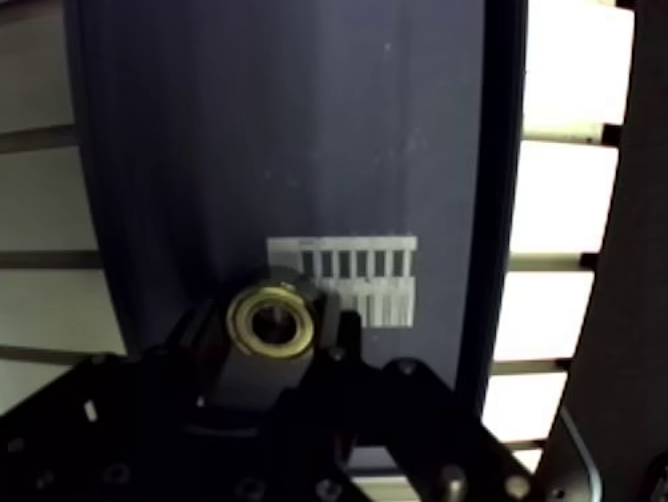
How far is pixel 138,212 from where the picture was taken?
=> Seen from the camera, pixel 138,212 lies at a depth of 0.169 metres.
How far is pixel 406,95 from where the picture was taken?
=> Seen from the camera, pixel 406,95 lies at a depth of 0.149 metres.
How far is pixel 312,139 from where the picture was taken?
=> Seen from the camera, pixel 312,139 lies at a depth of 0.156 metres.
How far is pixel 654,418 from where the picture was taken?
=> Seen from the camera, pixel 654,418 lies at a depth of 1.466 metres.
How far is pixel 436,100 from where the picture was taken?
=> Seen from the camera, pixel 436,100 lies at a depth of 0.149 metres.
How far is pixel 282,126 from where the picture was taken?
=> Seen from the camera, pixel 282,126 lies at a depth of 0.155 metres.
